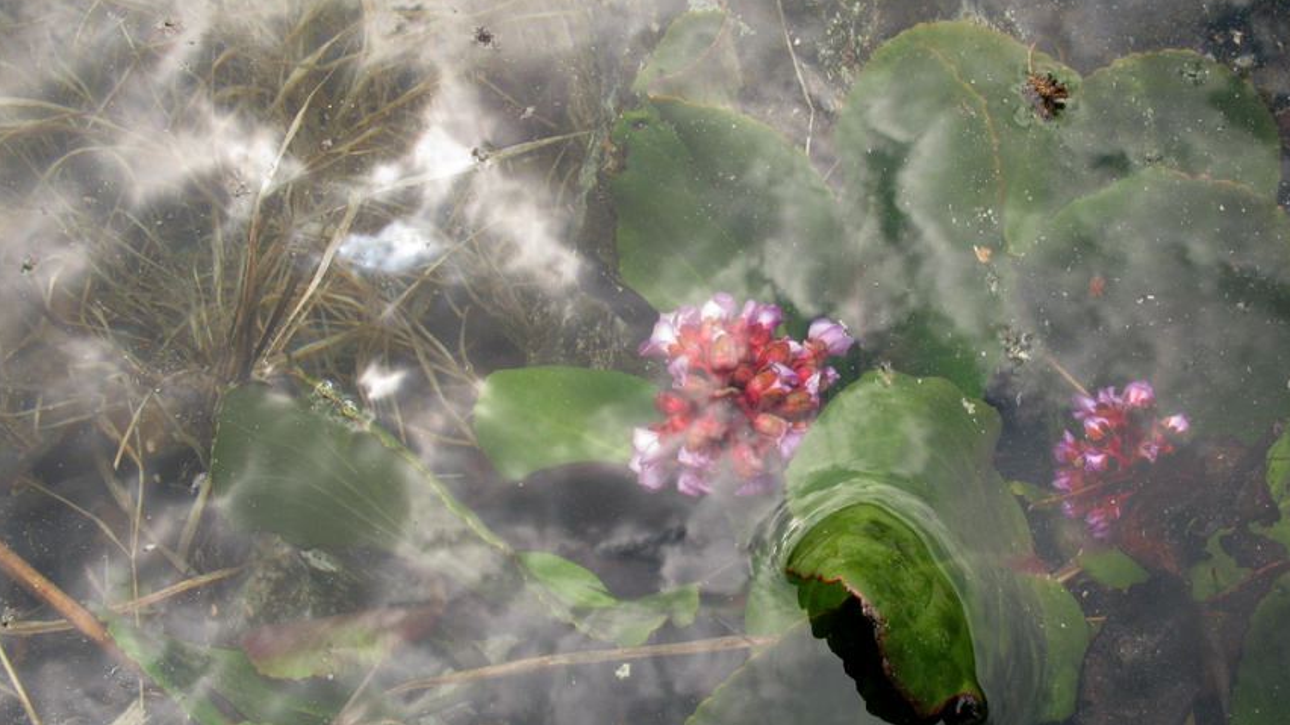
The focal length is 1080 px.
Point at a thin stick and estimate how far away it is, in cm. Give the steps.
Pixel: (582, 660)
Opposite edges: (385, 693), (769, 639)
Size in pixels = √((769 − 385)² + (693 − 639)²) = 388 px
Physical size ≈ 18.7 cm
Depth = focal length × physical size ÷ size in pixels = 1080 × 18.7 ÷ 388 = 52.1 cm
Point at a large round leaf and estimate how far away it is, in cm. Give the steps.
Pixel: (953, 557)
Opposite edges: (825, 412), (1056, 718)
Size in pixels = √((1056 − 825)² + (718 − 412)²) = 383 px
Physical size ≈ 17.0 cm
Depth = focal length × physical size ÷ size in pixels = 1080 × 17.0 ÷ 383 = 47.9 cm
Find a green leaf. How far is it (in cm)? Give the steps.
Pixel: (392, 507)
Opposite edges: (220, 430), (683, 621)
Size in pixels = √((683 − 220)² + (621 − 430)²) = 501 px
Physical size ≈ 24.1 cm
Depth = focal length × physical size ÷ size in pixels = 1080 × 24.1 ÷ 501 = 52.0 cm
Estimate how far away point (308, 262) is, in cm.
62.2
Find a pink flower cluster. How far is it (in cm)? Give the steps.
Pixel: (732, 394)
Opposite edges: (645, 486), (822, 318)
Size in pixels = √((822 − 645)² + (486 − 318)²) = 244 px
Physical size ≈ 11.5 cm
Depth = focal length × physical size ÷ size in pixels = 1080 × 11.5 ÷ 244 = 50.9 cm
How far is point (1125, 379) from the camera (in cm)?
52.4
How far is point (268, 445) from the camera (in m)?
0.517
